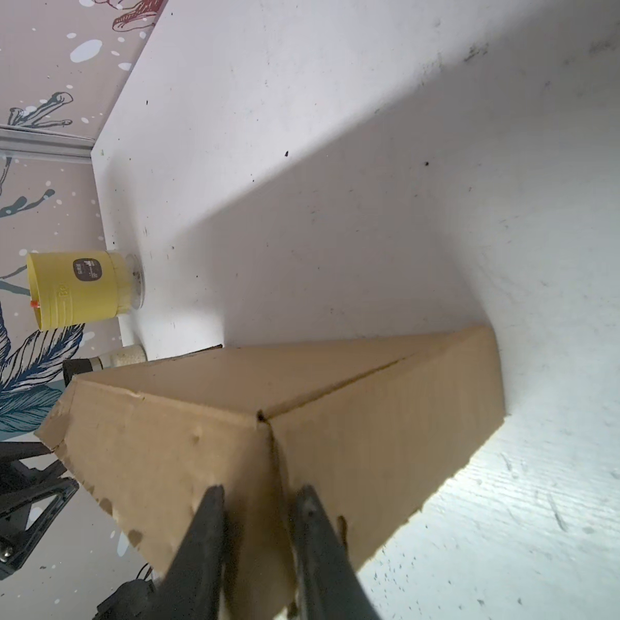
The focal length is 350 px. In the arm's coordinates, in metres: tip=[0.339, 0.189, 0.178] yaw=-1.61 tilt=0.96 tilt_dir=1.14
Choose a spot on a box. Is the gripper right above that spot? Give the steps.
Box: pixel (303, 430)
Spot straight below the gripper: (363, 443)
Error right in the picture ≈ 0.002 m
Error up in the picture ≈ 0.016 m
Picture right, in the arm's axes = (cos(yaw), sin(yaw)) = (cos(-1.61), sin(-1.61)) = (-0.039, -0.999)
Picture up, in the arm's axes = (-sin(yaw), cos(yaw)) = (0.999, -0.039)
Move = error right × picture right + error up × picture up = 0.002 × (-0.039, -0.999) + 0.016 × (0.999, -0.039) = (0.016, -0.003) m
New position = tip + move = (0.339, 0.189) + (0.016, -0.003) = (0.355, 0.186) m
Length of the move = √(0.016² + (-0.003)²) = 0.016 m
Lined up (within 0.02 m)? 0.016 < 0.02, so yes
